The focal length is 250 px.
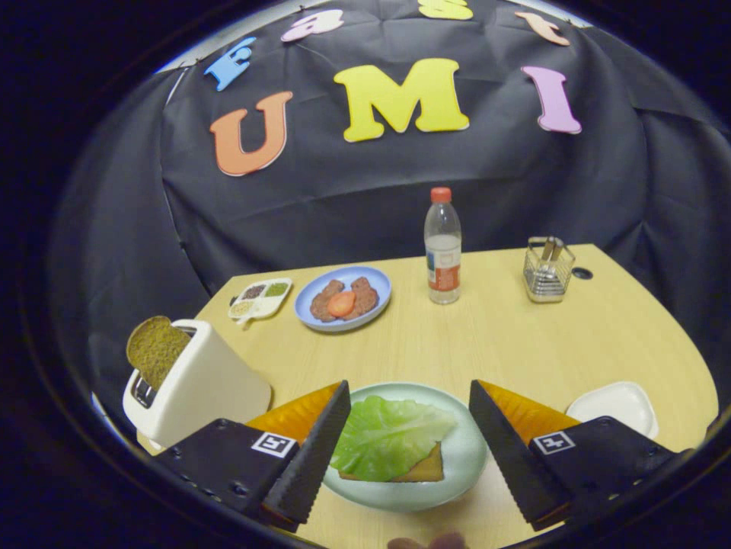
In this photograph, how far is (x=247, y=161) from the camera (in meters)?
0.669

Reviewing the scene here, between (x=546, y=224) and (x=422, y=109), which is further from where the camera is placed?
(x=546, y=224)

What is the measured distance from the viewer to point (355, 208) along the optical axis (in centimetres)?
72.9

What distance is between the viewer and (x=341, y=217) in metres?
0.749

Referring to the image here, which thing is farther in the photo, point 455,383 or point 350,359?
point 350,359

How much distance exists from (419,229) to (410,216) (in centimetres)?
5.9

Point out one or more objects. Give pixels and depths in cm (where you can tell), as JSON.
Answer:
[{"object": "blue plate", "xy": [375, 284], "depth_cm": 54.4}, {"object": "green lettuce leaf", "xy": [389, 435], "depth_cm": 21.9}, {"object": "wooden table", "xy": [496, 343], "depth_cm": 33.3}, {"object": "white toaster", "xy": [196, 385]}, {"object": "white condiment tray", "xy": [260, 297], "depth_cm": 59.9}, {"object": "plastic water bottle", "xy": [443, 248]}]

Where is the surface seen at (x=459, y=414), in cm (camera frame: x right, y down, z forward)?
(10.2, 19.1, 22.9)

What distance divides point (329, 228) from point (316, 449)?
2.443 ft

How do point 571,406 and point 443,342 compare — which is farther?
point 443,342

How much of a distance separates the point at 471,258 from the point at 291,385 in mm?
532

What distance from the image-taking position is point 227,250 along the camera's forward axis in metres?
0.839

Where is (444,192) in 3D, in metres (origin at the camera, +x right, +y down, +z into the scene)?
(0.119, -0.149, 0.352)

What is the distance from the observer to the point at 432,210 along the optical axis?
1.239ft

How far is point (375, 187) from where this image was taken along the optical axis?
2.249ft

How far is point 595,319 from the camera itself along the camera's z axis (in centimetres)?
28.8

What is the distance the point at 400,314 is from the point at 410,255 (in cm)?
37.1

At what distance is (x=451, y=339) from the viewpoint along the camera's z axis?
1.216 feet
